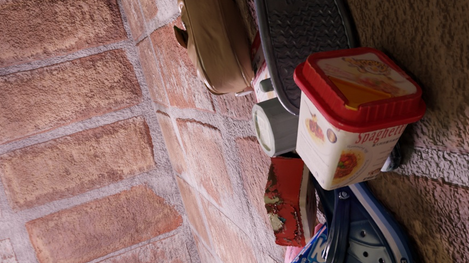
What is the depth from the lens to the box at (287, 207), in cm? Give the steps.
Opposite edges: (288, 157), (291, 246)
True size across the line of sight ≈ 14.4 cm
Size in the image = √((291 − 288)² + (246 − 157)²) = 89 px
Focal length ≈ 500 px
Distance from the camera = focal length × true size / size in the image = 500 × 14.4 / 89 = 80.9 cm
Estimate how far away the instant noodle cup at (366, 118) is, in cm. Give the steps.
Opposite edges: (358, 47), (358, 182)
True size across the line of sight ≈ 14.6 cm
Size in the image = 182 − 47 = 135 px
Distance from the camera = focal length × true size / size in the image = 500 × 14.6 / 135 = 54.1 cm
